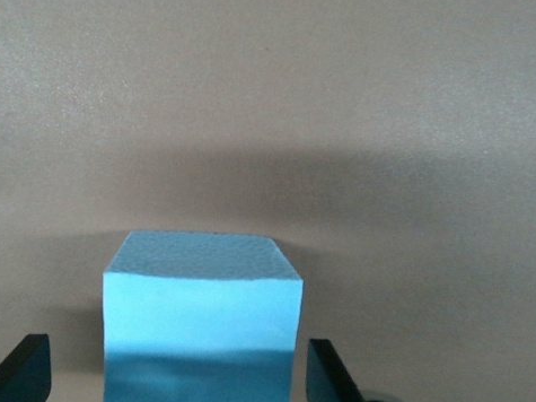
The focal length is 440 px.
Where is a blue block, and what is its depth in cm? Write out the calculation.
Location: (201, 307)
Opposite edges: (105, 342), (293, 349)
Size in the image = sqrt((293 - 105)^2 + (349 - 342)^2) = 188 px
Physical size: about 5.4 cm
Depth = focal length * physical size / size in the image = 440 * 5.4 / 188 = 12.6 cm
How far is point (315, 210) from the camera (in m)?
0.182
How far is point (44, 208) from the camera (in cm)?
17.9
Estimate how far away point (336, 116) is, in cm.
17.8
